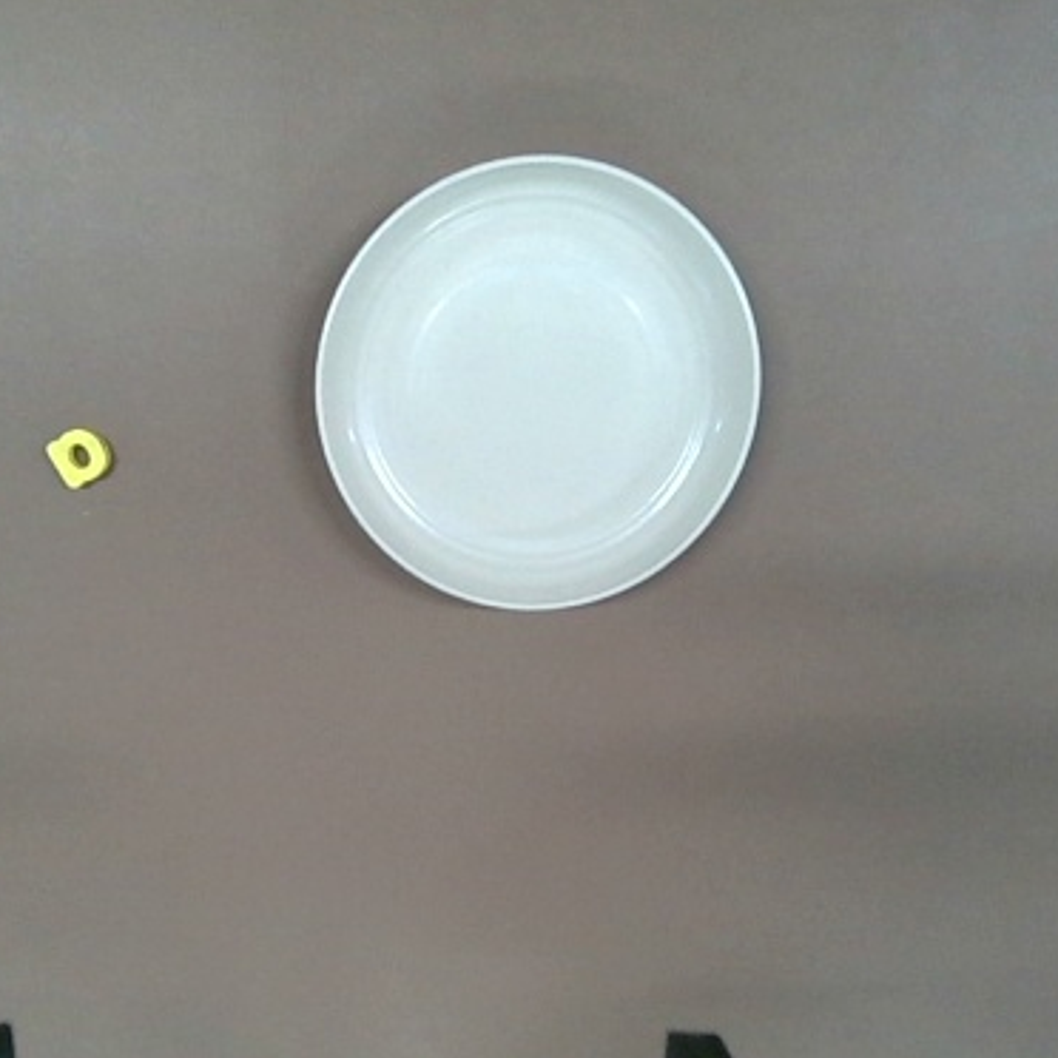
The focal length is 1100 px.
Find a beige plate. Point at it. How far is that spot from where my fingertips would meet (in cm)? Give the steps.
Where the fingertips would meet: pixel (350, 1056), depth ≈ 16.4 cm
Beige plate: pixel (538, 385), depth ≈ 50.8 cm
Ahead = object depth - fingertip depth = 50.8 - 16.4 = 34.4 cm
Right of the fingertips ≈ 6.5 cm
Down from the fingertips ≈ -18.5 cm
Distance = sqrt(ahead^2 + right^2 + down^2) = sqrt(34.4^2 + 6.5^2 + (-18.5)^2) = 39.6 cm
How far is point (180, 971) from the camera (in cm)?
61.1
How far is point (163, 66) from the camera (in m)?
0.48
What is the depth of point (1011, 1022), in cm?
60.3
